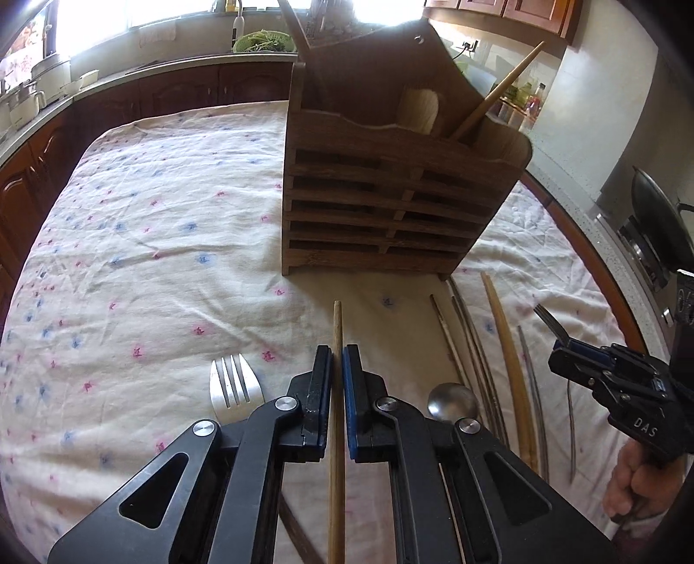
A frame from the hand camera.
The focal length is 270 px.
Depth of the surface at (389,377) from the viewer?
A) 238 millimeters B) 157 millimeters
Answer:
B) 157 millimeters
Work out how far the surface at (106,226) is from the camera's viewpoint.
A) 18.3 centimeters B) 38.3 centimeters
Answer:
A) 18.3 centimeters
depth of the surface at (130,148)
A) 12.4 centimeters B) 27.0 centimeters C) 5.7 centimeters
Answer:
B) 27.0 centimeters
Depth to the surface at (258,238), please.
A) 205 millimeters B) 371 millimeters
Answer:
A) 205 millimeters
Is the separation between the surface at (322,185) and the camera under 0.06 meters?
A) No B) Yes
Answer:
A) No
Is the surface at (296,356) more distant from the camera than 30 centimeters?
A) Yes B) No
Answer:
B) No
